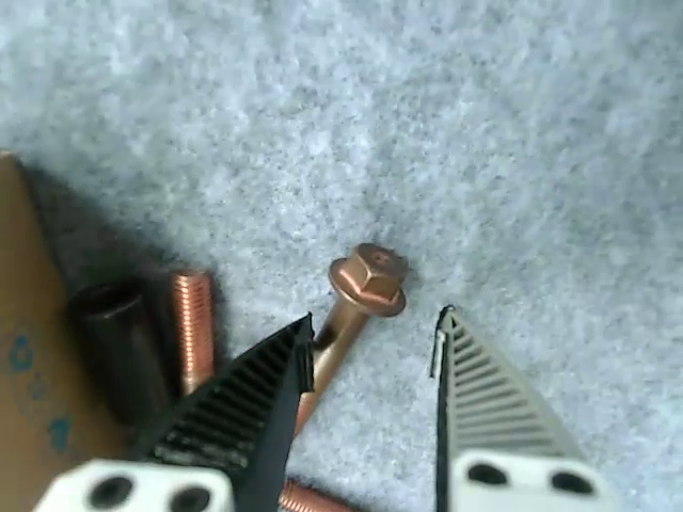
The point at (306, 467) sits 157 mm from the camera.
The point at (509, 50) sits 104 mm from the camera.
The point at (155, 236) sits 119 mm from the camera.
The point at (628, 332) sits 139 mm from the camera.
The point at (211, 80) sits 103 mm from the camera.
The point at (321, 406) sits 146 mm from the camera.
